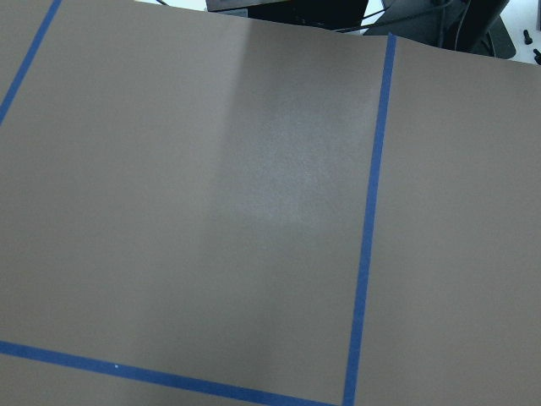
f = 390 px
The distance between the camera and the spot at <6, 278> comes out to 0.358 m.
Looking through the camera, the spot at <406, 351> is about 0.347 m away.
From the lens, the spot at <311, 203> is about 0.390 m away.
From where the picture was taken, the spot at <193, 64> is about 0.441 m away.
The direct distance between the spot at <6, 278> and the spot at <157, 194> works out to 0.156 m.
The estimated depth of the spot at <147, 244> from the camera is 0.372 m.
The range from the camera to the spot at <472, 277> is 0.370 m.
